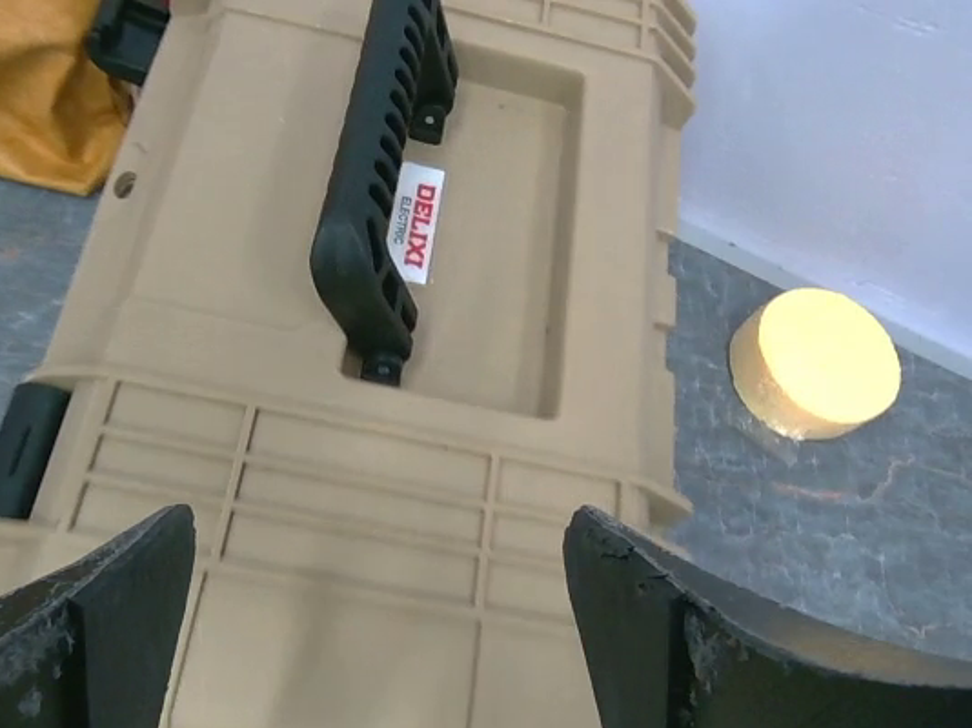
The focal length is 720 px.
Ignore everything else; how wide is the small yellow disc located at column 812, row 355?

Close to 11.5 centimetres.

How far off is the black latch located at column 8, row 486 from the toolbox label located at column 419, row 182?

I'd say 19.8 centimetres.

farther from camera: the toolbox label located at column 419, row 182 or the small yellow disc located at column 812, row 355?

The small yellow disc sits farther back.

